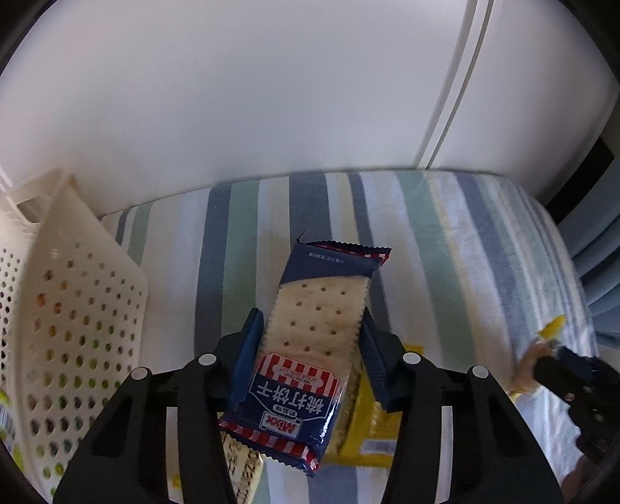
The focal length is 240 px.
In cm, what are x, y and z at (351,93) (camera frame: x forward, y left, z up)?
(12.9, -2.9, 10.5)

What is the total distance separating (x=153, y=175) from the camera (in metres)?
0.150

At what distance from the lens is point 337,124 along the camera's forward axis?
0.493 feet

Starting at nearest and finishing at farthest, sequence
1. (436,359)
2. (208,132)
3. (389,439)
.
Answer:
(389,439)
(436,359)
(208,132)

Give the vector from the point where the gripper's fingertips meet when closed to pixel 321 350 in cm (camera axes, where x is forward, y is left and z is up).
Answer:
(-3.7, -0.6, -0.5)

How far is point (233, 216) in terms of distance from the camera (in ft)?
0.480

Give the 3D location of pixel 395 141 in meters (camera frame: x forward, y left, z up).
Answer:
(0.170, -0.072, 0.092)

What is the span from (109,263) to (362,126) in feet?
0.613

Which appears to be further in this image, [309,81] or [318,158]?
[318,158]

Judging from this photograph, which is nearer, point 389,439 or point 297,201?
point 389,439

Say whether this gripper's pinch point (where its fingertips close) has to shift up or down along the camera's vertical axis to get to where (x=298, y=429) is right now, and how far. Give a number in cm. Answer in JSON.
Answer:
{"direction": "down", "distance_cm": 3.2}

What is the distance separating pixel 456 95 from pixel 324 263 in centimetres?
16.7

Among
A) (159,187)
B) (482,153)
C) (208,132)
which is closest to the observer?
(208,132)

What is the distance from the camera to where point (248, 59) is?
3.82 inches

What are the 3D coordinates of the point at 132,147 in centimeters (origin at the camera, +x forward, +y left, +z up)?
(12.2, 12.3, 7.6)

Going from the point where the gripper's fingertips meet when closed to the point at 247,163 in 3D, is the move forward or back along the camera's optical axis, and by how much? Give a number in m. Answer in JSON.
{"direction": "forward", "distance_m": 0.035}

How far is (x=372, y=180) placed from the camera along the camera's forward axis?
0.533 feet

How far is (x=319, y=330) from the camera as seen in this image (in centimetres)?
9.8

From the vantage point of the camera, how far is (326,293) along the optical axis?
0.345 ft

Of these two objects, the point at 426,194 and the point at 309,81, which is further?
the point at 426,194

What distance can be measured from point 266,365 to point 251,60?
156mm

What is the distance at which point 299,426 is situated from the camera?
7.4cm

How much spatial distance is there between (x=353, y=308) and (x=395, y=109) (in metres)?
0.142

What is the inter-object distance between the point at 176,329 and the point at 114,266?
0.171ft

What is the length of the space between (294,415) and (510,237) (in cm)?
20.7

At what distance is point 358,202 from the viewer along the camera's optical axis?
0.504 ft

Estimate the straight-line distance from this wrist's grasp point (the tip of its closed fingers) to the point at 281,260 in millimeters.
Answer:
35
